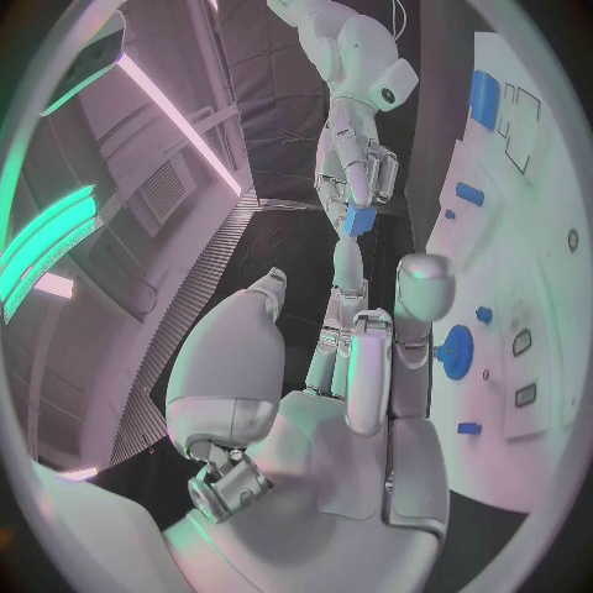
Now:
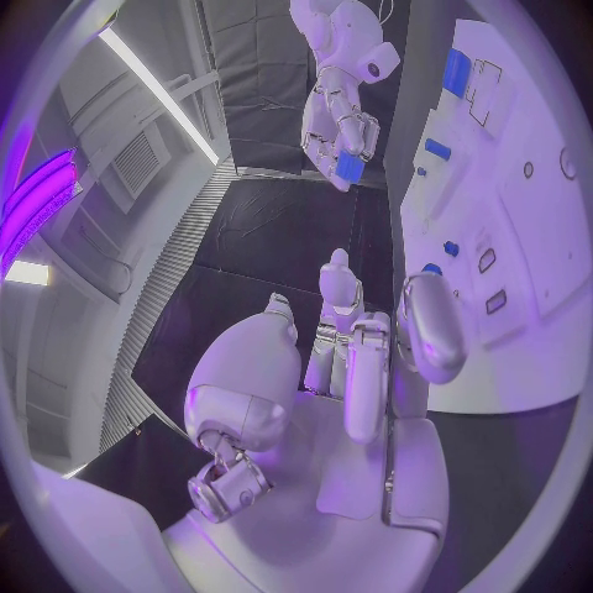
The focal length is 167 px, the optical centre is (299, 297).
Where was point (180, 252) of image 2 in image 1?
[204, 279]
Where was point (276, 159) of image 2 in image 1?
[297, 191]
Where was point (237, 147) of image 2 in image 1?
[259, 179]
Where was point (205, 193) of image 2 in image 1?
[229, 222]
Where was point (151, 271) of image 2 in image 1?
[175, 295]
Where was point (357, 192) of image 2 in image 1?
[379, 221]
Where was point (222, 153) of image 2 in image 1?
[245, 184]
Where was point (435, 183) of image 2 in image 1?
[466, 230]
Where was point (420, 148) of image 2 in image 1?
[447, 186]
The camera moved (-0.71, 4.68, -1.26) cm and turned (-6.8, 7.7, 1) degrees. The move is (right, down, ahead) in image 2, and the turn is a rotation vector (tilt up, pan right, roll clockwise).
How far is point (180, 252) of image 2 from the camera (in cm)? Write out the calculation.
Same point in image 1: (204, 279)
Lens distortion: too large to triangulate
Depth by eye: about 110.9 cm
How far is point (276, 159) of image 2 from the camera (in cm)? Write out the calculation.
Same point in image 1: (297, 191)
Lens distortion: too large to triangulate
Depth by eye: about 110.9 cm
